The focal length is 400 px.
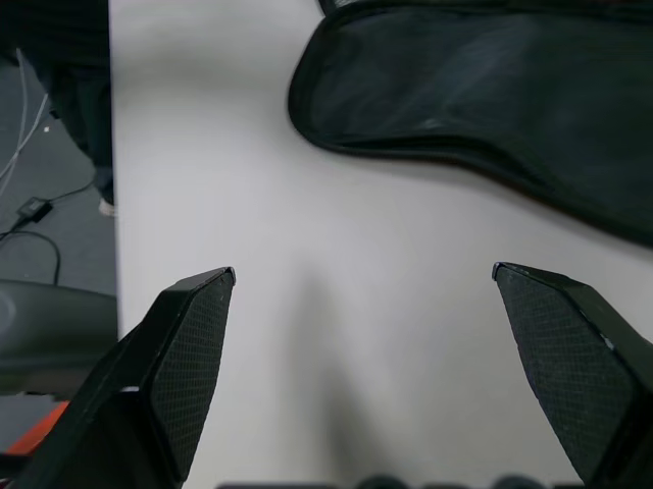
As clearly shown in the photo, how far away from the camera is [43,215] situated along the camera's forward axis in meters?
1.056

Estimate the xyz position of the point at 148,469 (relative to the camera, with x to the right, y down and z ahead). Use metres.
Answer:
(-0.027, 0.036, 0.062)

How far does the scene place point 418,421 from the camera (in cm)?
11.7

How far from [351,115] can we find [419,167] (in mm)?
45

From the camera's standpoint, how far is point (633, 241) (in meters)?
0.141

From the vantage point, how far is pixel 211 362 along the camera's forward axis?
0.083 m

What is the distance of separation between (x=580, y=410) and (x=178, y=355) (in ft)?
0.230

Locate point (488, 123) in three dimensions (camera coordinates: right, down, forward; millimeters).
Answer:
(73, -52, 173)

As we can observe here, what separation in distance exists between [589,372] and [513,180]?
0.107 metres

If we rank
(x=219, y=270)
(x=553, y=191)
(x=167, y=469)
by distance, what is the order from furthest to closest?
(x=553, y=191) > (x=219, y=270) > (x=167, y=469)

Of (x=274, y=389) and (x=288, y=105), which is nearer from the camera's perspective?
(x=274, y=389)

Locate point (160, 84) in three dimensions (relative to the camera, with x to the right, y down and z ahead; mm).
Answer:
(-97, -96, 240)

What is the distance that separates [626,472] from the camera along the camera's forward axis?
0.060 meters

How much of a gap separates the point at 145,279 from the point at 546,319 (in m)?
0.141

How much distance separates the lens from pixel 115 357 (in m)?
0.062

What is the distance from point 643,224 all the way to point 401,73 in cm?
12.7

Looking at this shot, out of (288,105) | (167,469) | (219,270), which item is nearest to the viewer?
(167,469)

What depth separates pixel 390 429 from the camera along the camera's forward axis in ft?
0.387

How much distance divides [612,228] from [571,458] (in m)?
0.104

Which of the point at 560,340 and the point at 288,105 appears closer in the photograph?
the point at 560,340

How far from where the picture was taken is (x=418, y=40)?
0.723ft

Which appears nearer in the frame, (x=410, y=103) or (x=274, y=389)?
(x=274, y=389)

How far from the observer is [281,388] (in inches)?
5.00
